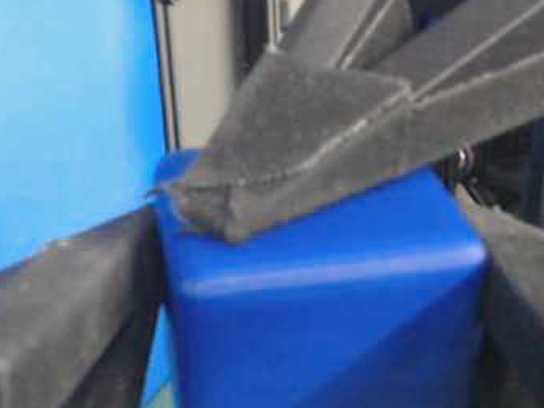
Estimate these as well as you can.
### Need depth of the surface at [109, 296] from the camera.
roughly 5.2 inches

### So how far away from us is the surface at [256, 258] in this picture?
roughly 4.8 inches

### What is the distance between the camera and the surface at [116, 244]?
roughly 5.3 inches

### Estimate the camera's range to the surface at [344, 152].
roughly 5.1 inches

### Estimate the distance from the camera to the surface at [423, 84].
roughly 5.4 inches

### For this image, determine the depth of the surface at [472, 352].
roughly 5.1 inches

